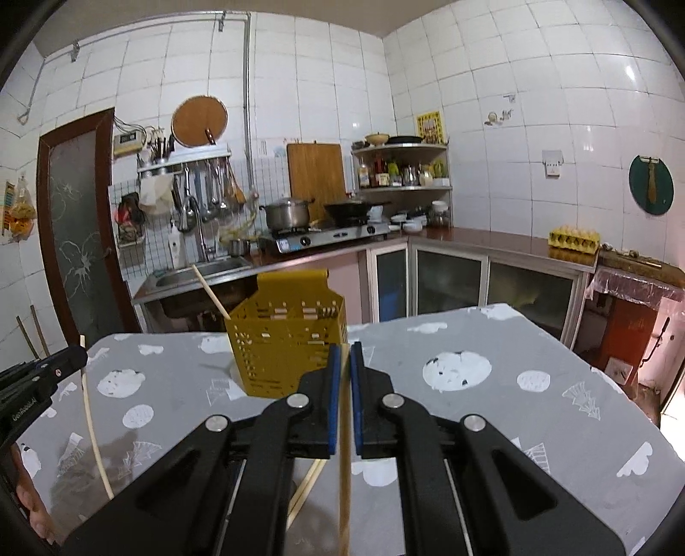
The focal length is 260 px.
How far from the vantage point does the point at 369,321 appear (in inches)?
62.40

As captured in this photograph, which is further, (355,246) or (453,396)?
(355,246)

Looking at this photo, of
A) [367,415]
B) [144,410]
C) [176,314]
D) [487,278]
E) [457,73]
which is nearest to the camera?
[367,415]

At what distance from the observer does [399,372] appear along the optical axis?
380 millimetres

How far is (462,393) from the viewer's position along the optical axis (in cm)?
31.5

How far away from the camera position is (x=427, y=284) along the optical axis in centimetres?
159.6

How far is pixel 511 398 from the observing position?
280 millimetres

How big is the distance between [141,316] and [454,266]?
1931 millimetres

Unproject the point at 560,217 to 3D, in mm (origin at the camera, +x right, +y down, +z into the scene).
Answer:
(1328, -389, 1172)

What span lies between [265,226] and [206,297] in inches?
27.71

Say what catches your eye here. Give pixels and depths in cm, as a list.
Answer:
- holder (285,343): 31.6 cm

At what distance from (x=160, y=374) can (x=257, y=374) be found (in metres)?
0.23

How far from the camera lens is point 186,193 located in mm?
1292

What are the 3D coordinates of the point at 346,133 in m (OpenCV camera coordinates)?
(0.029, -1.158, 1.847)

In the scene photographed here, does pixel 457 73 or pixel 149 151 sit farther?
pixel 457 73

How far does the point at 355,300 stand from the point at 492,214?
1136 millimetres

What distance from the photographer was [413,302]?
1687 millimetres

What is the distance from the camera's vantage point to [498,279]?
116.4 cm
